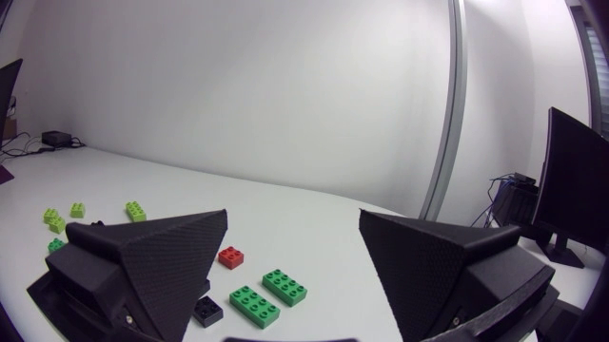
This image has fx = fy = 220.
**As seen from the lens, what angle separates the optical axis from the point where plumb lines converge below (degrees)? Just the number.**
77

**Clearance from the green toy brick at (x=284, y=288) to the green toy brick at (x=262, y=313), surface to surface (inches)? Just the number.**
1.2

